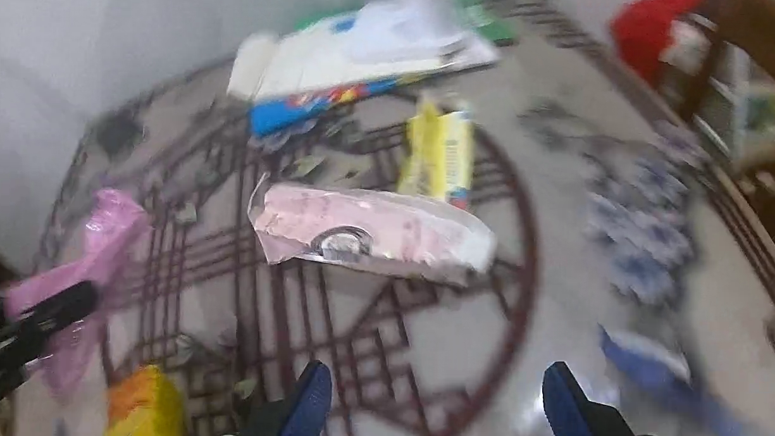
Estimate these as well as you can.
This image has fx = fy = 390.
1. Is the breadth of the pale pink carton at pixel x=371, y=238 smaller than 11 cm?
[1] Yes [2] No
1
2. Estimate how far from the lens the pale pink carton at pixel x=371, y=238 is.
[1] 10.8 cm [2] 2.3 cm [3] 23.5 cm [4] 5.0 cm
3
